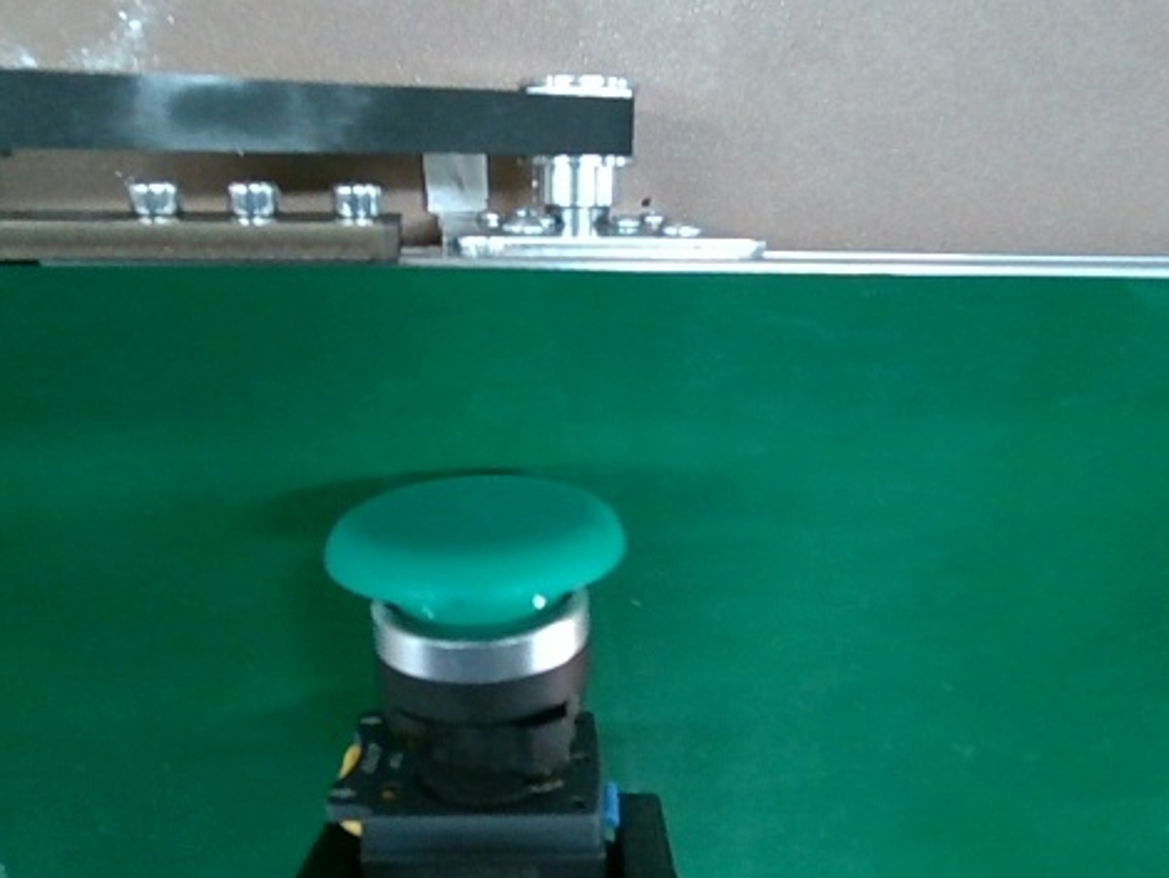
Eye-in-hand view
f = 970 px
> Width of the green-capped button greater than 2 cm?
Yes.
